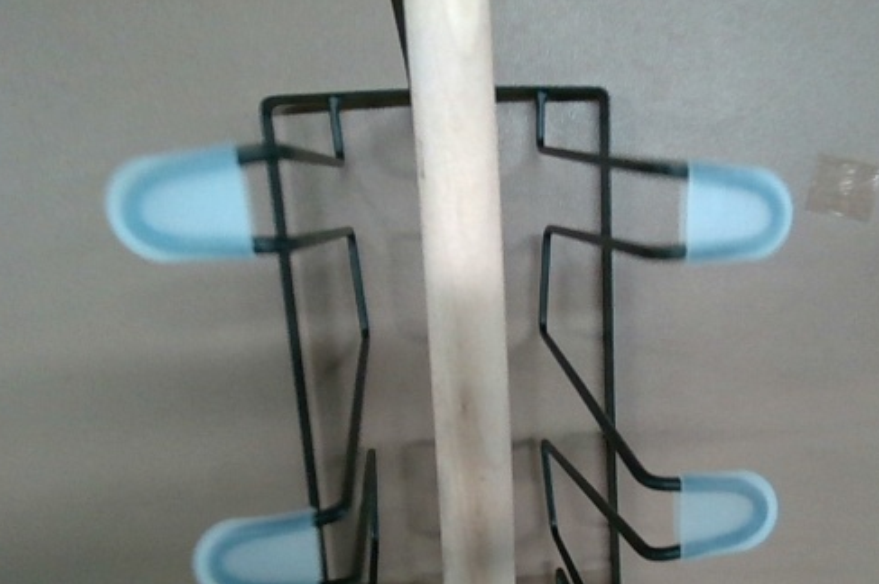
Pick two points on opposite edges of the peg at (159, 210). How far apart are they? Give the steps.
Actual size ≈ 2.5 cm
Endpoints: (108, 216), (247, 200)
Size in the image = √((247 − 108)² + (216 − 200)²) = 140 px
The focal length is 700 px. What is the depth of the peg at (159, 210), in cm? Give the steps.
Depth = focal length × actual size ÷ size in the image = 700 × 2.5 ÷ 140 = 12.5 cm
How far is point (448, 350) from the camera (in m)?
0.117
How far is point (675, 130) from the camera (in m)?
0.289
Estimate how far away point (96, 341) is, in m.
0.287
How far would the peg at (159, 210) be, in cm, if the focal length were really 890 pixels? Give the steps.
Depth = focal length × actual size ÷ size in the image = 890 × 2.5 ÷ 140 = 15.9 cm
